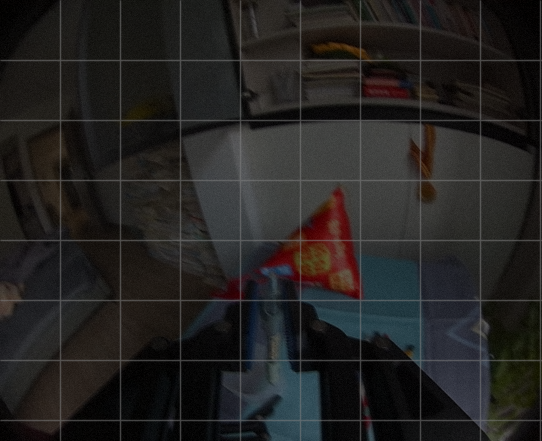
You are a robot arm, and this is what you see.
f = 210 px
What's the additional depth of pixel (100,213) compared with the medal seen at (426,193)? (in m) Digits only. 1.98
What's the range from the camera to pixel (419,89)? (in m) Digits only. 0.40
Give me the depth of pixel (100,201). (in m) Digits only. 2.44
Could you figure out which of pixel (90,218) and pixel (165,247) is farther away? pixel (90,218)
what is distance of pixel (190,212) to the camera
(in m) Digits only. 1.05
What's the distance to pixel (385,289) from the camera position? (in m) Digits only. 0.37
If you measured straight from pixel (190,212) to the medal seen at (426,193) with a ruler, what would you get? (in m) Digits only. 1.05
